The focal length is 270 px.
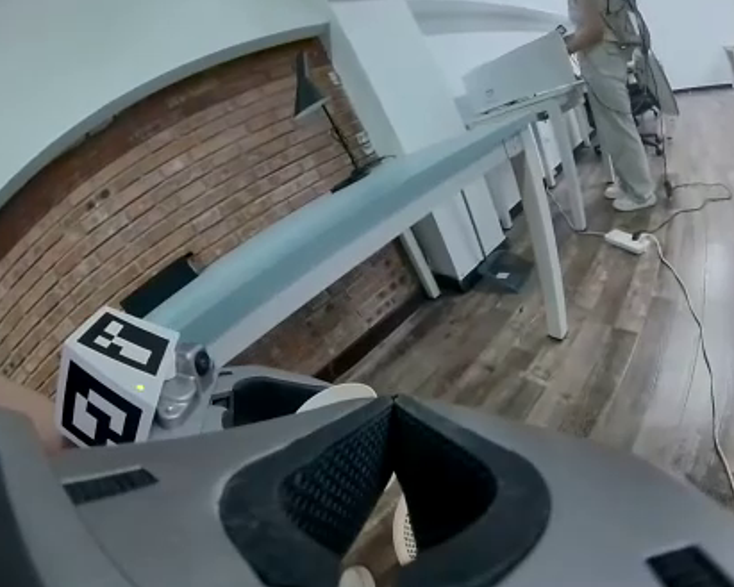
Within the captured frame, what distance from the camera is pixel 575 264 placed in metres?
1.044

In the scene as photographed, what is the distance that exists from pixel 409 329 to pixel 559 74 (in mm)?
1439

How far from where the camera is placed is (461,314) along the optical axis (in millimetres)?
1229

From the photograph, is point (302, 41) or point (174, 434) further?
point (302, 41)

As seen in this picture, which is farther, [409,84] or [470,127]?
[470,127]

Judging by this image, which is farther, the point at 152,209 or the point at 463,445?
the point at 152,209

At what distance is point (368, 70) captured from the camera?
0.877m

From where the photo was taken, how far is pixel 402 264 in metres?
1.383

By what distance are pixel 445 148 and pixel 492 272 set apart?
3.049 ft

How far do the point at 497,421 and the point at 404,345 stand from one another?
122.2cm

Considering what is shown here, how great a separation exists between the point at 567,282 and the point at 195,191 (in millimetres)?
1589

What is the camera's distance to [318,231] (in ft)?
1.166

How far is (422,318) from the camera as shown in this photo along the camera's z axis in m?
1.370

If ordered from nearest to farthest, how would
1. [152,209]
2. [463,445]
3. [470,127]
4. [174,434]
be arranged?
[463,445]
[174,434]
[152,209]
[470,127]

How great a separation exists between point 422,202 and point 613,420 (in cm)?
78.0

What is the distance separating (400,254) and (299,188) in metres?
0.603

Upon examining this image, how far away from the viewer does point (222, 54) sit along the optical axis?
0.711 metres

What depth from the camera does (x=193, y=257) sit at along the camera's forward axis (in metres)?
0.932

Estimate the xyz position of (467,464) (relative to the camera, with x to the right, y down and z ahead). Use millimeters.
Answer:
(26, 47, 64)

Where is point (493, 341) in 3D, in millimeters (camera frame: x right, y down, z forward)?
(505, 203, 1002)

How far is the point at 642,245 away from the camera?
83.8 centimetres

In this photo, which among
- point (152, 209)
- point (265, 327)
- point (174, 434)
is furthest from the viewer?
point (152, 209)

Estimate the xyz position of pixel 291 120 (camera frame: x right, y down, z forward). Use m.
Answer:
(-0.333, -0.724, 0.985)
